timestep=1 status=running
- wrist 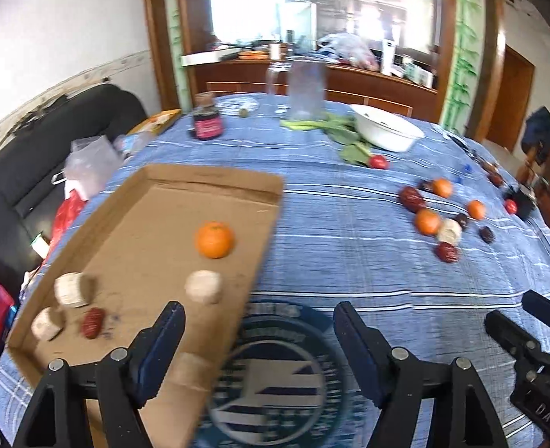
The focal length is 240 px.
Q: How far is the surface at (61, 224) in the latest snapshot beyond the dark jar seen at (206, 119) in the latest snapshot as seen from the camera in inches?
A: roughly 2.8 in
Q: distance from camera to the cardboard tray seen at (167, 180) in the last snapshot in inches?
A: roughly 12.0 in
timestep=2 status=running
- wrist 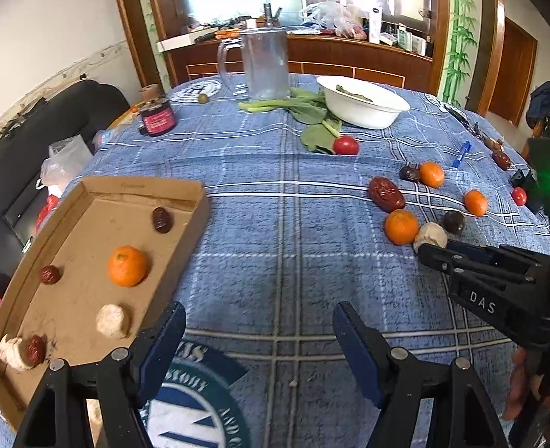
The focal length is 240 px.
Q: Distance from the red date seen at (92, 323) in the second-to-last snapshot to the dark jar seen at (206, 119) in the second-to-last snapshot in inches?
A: roughly 14.8 in
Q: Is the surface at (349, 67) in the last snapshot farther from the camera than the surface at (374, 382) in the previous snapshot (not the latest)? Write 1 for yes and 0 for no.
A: 1
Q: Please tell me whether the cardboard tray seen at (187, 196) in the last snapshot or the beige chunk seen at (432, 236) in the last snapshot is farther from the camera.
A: the cardboard tray
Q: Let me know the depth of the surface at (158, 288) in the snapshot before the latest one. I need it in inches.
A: roughly 7.8 in
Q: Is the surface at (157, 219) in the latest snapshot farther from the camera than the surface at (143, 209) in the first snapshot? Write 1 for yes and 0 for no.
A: 0
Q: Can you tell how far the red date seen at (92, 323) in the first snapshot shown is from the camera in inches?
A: roughly 5.9 in
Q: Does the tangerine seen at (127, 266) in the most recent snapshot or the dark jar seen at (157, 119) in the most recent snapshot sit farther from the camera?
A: the dark jar
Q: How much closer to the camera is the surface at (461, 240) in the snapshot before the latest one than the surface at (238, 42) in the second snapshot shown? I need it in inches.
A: 2.4 in
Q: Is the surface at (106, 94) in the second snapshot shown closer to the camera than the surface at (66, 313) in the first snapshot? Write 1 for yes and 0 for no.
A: 0
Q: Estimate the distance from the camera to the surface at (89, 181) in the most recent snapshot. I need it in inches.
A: roughly 9.6 in
